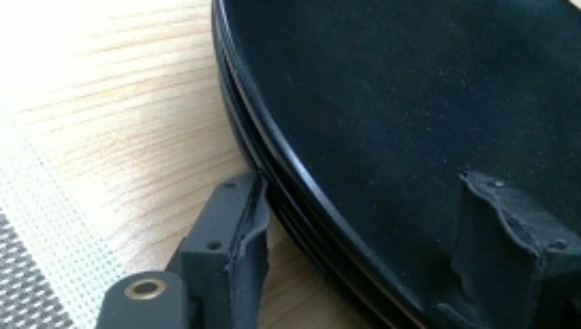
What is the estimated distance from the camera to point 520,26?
21.3cm

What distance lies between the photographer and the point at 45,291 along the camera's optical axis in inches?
4.00

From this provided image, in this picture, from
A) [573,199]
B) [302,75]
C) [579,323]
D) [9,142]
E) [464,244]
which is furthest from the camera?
[573,199]

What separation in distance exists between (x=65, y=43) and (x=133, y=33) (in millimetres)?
22

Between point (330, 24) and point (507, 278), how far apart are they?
0.390ft

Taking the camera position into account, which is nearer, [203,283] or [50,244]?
[203,283]

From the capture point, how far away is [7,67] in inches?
5.23

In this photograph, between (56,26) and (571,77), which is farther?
(571,77)

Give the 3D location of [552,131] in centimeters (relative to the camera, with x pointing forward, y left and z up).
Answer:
(18.7, -11.0, 1.4)

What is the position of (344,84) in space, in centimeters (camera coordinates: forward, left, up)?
(15.7, -1.9, 2.7)

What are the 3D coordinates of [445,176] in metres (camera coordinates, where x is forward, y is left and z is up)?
(0.151, -0.052, -0.004)

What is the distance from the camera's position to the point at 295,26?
0.15 meters

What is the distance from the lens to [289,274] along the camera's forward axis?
0.412ft

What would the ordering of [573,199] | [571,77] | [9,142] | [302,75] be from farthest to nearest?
[571,77] > [573,199] > [302,75] > [9,142]

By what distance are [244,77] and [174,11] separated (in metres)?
0.10

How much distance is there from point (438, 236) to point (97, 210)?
88mm

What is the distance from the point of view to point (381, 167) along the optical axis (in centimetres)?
13.5

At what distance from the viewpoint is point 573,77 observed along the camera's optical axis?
0.20 meters

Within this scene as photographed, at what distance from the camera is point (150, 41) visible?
160 mm

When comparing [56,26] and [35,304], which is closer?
[35,304]

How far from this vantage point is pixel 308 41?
6.16 inches

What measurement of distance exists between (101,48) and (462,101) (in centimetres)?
13.1

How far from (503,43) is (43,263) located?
199mm
